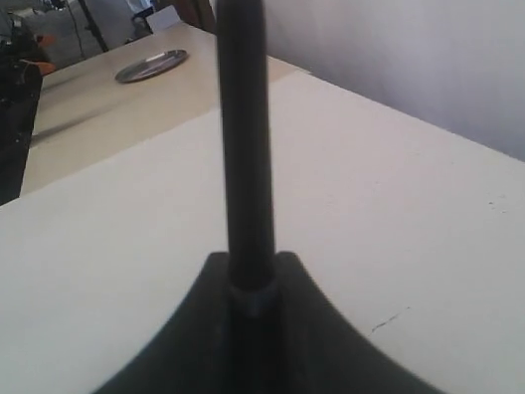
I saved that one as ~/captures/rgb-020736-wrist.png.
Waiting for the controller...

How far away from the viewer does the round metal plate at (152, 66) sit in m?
1.728 meters
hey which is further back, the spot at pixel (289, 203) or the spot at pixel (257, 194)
the spot at pixel (289, 203)
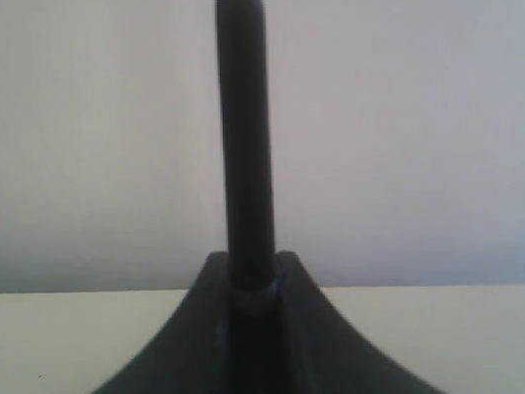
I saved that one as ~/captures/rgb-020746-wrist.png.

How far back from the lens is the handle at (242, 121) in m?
0.087 meters
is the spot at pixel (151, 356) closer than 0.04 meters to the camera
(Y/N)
N
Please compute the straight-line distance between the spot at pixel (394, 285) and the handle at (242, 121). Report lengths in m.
0.652 meters
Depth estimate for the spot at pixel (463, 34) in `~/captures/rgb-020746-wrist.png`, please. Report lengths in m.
0.508 meters
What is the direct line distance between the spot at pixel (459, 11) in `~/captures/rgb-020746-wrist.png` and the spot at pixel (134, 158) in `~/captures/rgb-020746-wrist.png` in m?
0.430 meters
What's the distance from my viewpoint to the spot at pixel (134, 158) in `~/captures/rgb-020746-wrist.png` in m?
0.659 meters
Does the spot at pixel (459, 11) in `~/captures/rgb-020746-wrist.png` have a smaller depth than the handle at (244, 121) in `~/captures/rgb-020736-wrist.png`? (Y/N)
N
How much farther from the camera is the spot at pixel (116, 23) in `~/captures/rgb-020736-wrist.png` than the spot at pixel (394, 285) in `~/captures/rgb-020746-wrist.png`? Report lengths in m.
2.534 meters
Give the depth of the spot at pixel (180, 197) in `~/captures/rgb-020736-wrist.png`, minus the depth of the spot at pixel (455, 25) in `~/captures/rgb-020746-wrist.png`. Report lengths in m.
0.292 meters
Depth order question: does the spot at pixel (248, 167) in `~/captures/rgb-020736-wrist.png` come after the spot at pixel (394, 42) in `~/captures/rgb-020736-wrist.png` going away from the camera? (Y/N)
N
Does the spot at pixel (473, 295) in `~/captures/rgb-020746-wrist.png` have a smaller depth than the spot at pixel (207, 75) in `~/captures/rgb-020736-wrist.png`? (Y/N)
Y
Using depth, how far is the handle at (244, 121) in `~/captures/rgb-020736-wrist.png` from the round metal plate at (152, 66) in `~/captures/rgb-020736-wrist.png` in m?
1.745 meters
